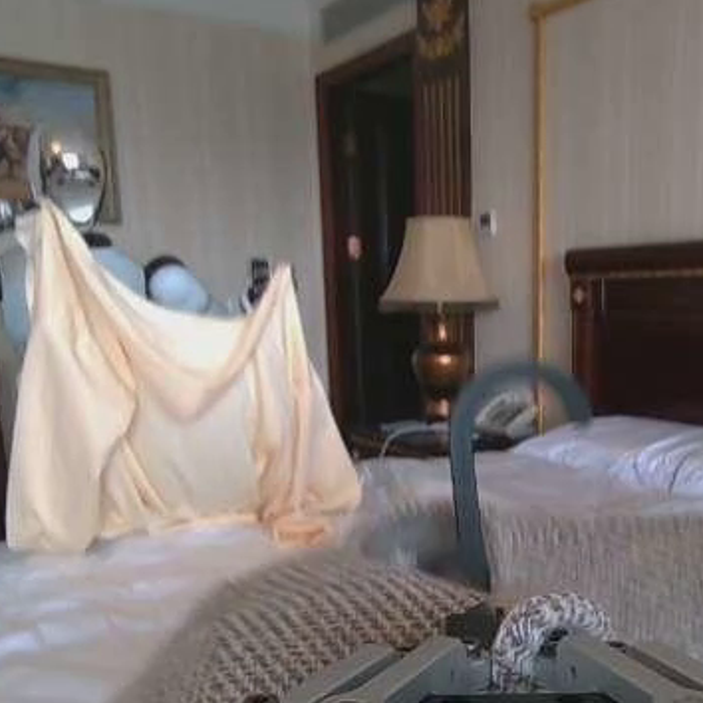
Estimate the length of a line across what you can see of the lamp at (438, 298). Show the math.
Actual size ≈ 56.7 cm
Edge pixels: (414, 370), (467, 218)
Apparent size = √((467 - 414)² + (370 - 218)²) = 161 px
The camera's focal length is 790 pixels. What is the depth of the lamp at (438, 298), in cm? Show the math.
Depth = focal length · actual size / apparent size = 790 · 56.7 / 161 = 278.2 cm
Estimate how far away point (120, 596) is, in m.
1.17
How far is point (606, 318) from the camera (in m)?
2.45
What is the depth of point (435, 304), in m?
2.69
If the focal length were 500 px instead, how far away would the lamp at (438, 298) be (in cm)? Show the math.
Depth = focal length · actual size / apparent size = 500 · 56.7 / 161 = 176.1 cm
